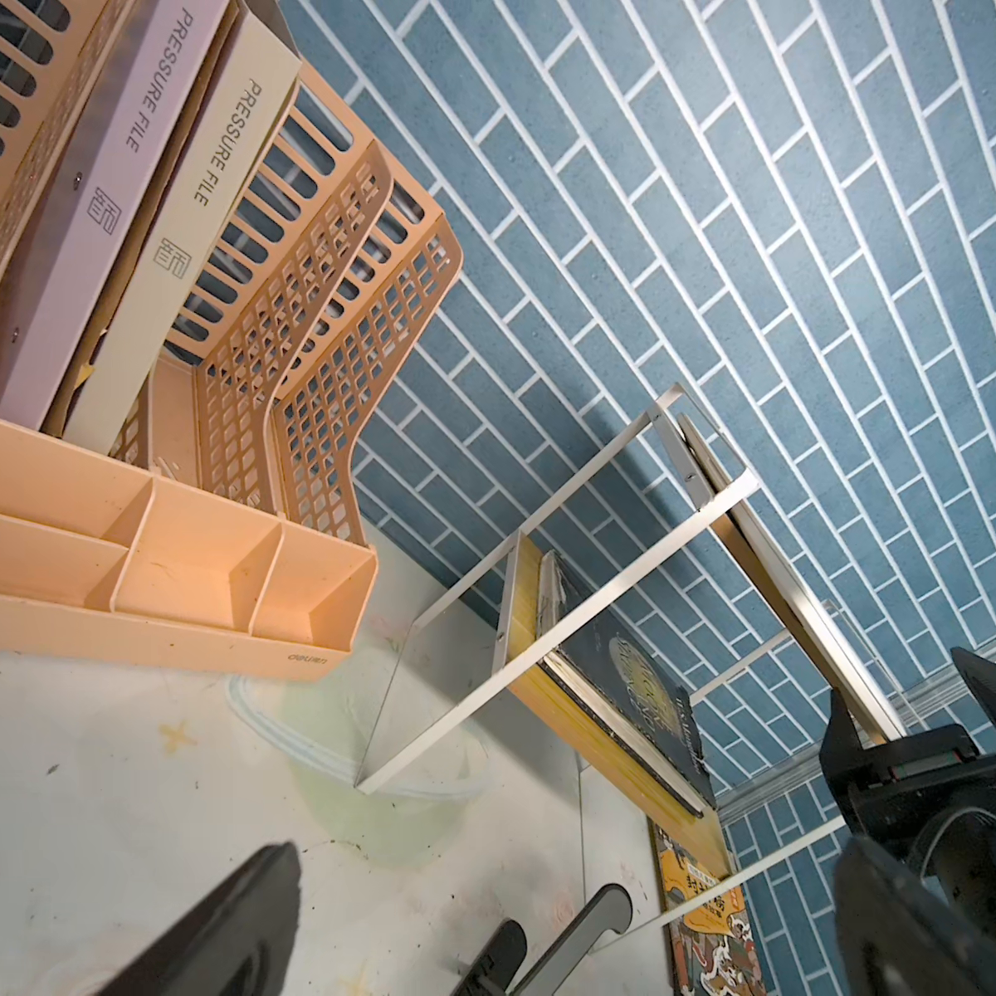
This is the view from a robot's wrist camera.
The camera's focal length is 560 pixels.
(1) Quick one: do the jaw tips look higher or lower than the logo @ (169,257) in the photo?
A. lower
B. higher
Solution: A
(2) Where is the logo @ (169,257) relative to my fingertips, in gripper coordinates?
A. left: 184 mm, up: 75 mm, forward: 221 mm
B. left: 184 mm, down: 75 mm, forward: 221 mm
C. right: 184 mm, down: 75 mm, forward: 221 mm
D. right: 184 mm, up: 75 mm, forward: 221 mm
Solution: A
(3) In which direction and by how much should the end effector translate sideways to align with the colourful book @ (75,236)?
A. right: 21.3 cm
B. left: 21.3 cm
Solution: B
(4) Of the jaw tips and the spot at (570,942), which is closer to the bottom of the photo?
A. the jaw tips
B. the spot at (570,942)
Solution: B
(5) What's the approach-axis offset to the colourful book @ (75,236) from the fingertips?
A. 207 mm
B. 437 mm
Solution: A
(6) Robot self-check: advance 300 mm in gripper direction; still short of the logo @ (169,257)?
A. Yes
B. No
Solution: B
